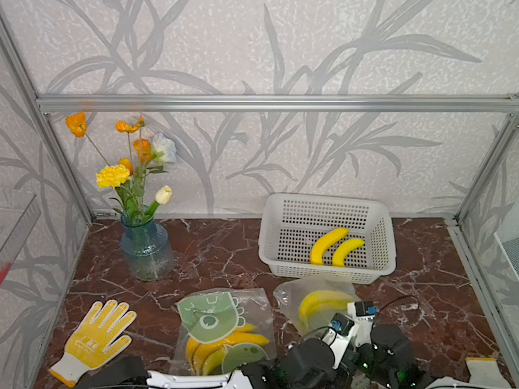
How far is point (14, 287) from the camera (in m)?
0.920
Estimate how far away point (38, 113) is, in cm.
95.7
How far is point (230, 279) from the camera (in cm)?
108.6
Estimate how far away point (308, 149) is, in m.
1.094
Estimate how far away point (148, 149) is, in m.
1.024
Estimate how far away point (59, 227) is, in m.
1.119
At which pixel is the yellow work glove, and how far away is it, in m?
(99, 338), 0.958 m
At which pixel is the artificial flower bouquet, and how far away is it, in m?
(127, 178), 0.879 m
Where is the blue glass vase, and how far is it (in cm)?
(146, 249), 100.3 cm
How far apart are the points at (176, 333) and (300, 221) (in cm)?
49.3
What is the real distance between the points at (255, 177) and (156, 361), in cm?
58.7
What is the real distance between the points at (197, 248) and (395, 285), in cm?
57.3
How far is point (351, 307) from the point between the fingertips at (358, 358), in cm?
10.3
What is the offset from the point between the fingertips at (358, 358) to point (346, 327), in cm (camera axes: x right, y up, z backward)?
-4.7, 8.3, 10.3
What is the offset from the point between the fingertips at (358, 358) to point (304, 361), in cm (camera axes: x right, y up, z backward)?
-13.0, 4.9, 19.0
